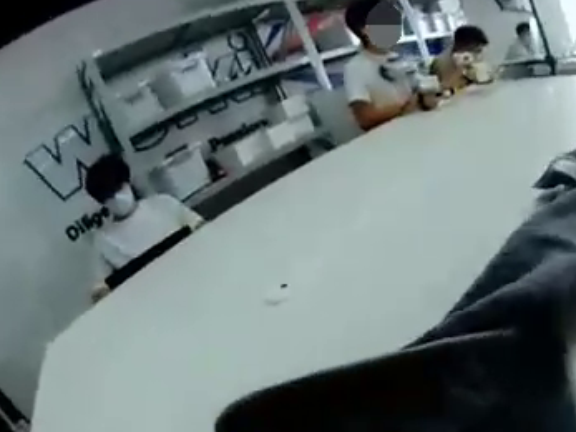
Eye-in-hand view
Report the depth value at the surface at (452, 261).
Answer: About 14.4 in
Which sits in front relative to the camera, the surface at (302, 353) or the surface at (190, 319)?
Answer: The surface at (302, 353)
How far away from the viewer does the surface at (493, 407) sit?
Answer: About 6.4 in
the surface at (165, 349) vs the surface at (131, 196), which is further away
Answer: The surface at (131, 196)
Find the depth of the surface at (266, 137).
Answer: About 110.2 in
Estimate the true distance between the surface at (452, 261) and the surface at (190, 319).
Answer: About 15.4 in
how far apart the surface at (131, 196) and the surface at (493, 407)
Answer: About 74.1 in
